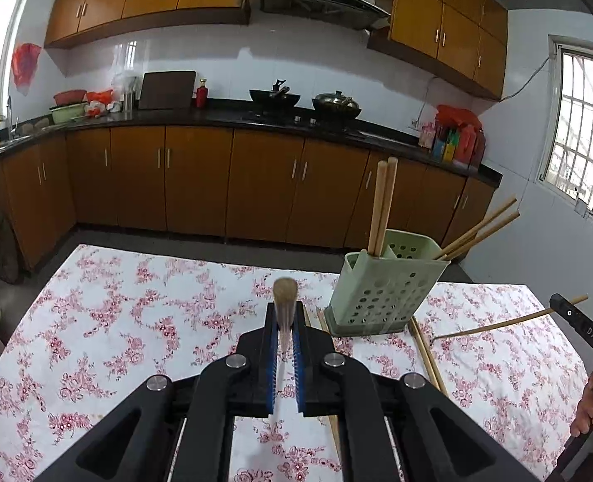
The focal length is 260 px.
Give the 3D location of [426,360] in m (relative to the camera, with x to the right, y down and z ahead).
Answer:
(0.196, 0.176, 0.318)

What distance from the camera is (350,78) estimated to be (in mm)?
1621

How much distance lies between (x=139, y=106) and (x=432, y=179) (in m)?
2.124

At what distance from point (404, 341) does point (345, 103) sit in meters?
1.441

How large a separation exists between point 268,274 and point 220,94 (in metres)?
1.687

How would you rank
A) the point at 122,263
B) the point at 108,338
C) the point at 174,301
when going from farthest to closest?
the point at 122,263
the point at 174,301
the point at 108,338

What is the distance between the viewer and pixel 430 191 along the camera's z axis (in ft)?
5.034

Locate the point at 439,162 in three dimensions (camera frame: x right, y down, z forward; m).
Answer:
(0.966, -0.527, 1.482)

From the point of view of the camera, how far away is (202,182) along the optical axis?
1359 mm

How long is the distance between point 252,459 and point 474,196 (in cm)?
204.1

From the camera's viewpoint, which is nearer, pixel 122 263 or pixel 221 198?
pixel 122 263

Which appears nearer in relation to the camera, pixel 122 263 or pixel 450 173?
pixel 122 263

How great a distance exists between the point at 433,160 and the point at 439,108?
2.415 feet

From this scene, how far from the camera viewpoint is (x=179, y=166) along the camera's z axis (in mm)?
1287

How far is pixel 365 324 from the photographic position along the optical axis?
341mm

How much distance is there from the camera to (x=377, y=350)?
33.0 cm

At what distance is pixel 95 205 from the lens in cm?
131.4

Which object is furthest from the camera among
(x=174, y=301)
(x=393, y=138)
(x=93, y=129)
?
(x=393, y=138)

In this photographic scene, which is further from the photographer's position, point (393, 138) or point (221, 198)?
point (393, 138)

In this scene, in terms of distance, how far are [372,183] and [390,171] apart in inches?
54.74

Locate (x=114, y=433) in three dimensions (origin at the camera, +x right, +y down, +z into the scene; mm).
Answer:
(-45, 48, 38)

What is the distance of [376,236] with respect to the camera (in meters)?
0.245

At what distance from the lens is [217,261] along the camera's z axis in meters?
1.441
